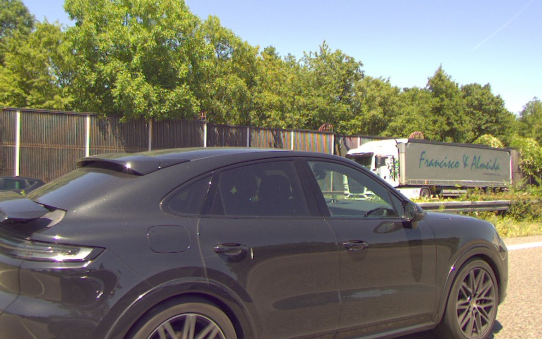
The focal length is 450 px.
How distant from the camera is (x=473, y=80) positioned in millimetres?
61036

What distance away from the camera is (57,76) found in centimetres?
2858

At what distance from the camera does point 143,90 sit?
87.4 ft

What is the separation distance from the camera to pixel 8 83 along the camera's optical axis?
2711 centimetres

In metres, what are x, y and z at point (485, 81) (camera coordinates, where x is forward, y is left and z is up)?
(60.57, -26.11, 10.39)

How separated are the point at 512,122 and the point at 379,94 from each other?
108 feet

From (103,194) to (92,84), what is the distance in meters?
27.2

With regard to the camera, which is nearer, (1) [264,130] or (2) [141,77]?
(2) [141,77]

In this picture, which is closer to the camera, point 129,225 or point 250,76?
point 129,225

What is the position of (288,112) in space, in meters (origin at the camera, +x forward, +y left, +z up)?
(37.03, -1.31, 4.37)

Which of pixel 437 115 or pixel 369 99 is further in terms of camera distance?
pixel 437 115

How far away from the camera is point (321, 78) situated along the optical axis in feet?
132

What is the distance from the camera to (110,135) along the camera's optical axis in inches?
1083

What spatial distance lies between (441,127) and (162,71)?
37.0 m

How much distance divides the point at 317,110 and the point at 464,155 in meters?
11.6

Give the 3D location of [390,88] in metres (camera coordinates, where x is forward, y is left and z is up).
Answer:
(50.72, -12.44, 8.27)

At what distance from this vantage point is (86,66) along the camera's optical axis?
87.1 ft

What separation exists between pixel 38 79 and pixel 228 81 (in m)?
12.7

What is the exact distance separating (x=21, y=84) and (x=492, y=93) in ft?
172

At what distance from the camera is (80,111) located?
2658cm

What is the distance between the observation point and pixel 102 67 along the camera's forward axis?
88.2 feet

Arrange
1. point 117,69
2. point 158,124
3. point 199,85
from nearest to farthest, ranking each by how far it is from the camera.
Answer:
point 117,69 < point 158,124 < point 199,85

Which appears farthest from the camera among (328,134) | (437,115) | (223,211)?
(437,115)
